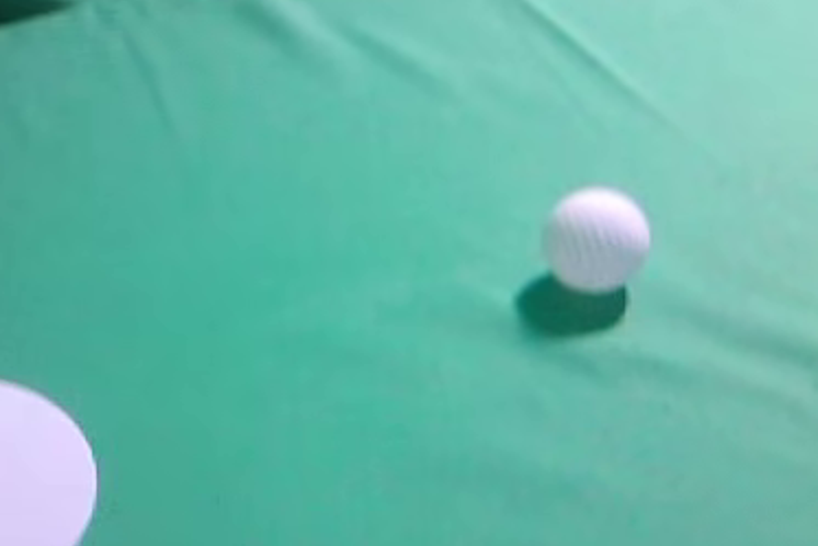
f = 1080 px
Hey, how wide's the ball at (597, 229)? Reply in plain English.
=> Maybe 1.5in.
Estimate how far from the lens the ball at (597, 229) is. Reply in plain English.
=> I'd say 16.1in.
